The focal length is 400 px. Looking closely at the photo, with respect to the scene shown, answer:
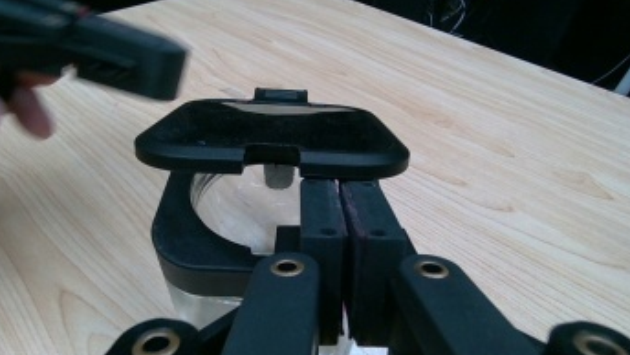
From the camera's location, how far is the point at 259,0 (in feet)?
1.678

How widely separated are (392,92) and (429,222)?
156mm

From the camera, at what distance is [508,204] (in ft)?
0.856

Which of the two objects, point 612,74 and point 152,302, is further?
point 612,74

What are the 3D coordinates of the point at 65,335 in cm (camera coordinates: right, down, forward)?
(-11.2, 7.1, 17.1)

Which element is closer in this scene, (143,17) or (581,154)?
(581,154)

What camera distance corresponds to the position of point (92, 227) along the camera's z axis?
0.219 meters

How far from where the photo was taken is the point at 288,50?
0.409 meters

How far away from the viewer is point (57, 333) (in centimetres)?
17.2

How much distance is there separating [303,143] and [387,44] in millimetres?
368

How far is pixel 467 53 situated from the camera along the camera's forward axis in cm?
43.3

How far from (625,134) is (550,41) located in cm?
118.2

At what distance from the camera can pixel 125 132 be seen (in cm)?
28.7

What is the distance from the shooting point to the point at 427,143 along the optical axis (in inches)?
11.98

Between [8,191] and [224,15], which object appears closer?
[8,191]

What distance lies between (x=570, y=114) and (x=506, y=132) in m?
0.079

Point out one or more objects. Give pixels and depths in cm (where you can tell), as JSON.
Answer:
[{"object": "jar", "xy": [218, 220]}, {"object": "lid", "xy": [271, 138], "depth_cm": 10.3}]

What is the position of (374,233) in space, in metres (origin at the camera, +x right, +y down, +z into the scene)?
(0.012, 0.011, 0.078)
